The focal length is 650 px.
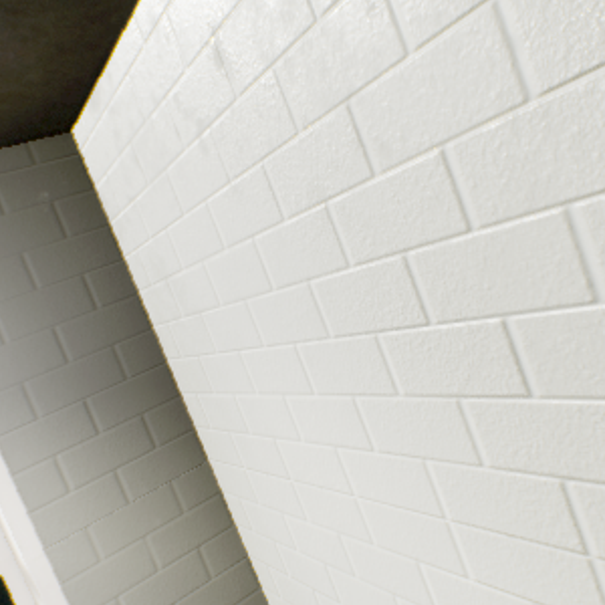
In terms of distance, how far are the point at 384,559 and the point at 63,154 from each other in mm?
2109

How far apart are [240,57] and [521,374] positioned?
1.00 m

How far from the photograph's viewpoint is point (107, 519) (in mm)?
2709

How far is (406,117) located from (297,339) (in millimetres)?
819

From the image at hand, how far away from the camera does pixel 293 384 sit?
2.00 m

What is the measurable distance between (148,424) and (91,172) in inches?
44.9

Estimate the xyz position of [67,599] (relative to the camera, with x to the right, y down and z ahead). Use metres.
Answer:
(-0.96, 1.22, 2.58)

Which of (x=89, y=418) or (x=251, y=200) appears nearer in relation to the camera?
(x=251, y=200)

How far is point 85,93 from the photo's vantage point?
2.45 m

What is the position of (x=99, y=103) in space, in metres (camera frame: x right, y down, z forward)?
(-0.78, -0.75, 2.46)

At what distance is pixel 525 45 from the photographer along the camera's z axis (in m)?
0.99

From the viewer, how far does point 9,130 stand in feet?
8.22

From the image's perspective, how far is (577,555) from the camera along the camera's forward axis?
4.18 ft

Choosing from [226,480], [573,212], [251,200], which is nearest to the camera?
[573,212]

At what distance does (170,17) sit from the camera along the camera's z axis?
180 centimetres

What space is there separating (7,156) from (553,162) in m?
2.37

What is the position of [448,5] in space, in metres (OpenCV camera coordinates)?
(0.24, -0.48, 1.07)

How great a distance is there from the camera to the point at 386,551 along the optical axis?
1904mm

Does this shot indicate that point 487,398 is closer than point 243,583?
Yes

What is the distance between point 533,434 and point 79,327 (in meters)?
2.06

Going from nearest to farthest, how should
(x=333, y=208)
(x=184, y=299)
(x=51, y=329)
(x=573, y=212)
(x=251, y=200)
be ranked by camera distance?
(x=573, y=212)
(x=333, y=208)
(x=251, y=200)
(x=184, y=299)
(x=51, y=329)

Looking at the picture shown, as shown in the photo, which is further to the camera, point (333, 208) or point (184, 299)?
point (184, 299)

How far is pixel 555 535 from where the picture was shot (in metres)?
1.31
